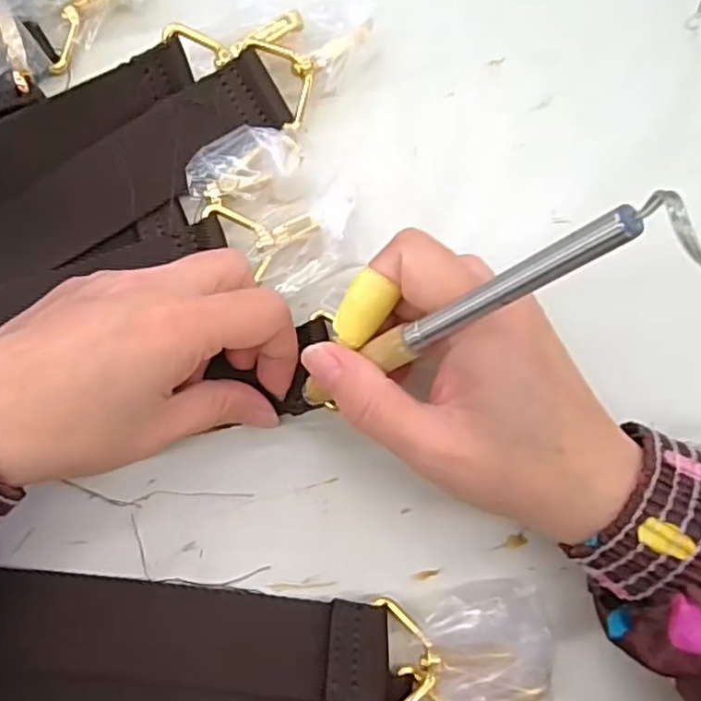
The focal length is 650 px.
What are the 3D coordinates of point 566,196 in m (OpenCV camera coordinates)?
(0.090, -0.065, 0.302)

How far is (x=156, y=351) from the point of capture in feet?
0.670

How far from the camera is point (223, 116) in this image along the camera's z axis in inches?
10.96

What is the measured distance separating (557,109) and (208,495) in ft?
0.755

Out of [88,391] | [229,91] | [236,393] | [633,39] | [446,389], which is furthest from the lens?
[633,39]

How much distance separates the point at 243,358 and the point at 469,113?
15.5 cm

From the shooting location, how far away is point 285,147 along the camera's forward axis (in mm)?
271

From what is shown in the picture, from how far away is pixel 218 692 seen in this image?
23.2cm

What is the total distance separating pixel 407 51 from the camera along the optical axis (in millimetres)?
314

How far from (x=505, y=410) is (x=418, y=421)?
0.088ft

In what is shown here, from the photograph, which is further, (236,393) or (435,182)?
(435,182)

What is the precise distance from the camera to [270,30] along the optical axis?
0.289 meters

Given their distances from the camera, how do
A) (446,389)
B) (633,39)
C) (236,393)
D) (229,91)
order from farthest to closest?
(633,39) > (229,91) > (236,393) > (446,389)

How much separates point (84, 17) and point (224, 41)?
0.229ft

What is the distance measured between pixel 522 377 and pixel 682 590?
8.5 cm

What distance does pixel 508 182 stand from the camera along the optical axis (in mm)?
305

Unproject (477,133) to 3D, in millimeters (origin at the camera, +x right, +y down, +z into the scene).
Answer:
(54, -97, 310)

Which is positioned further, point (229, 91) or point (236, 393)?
point (229, 91)

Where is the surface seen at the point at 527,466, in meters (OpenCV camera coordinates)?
(0.053, 0.037, 0.214)

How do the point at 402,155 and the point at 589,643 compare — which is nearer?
the point at 589,643

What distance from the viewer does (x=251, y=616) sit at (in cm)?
24.6

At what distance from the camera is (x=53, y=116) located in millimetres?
261

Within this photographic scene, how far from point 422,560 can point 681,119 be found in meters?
0.227
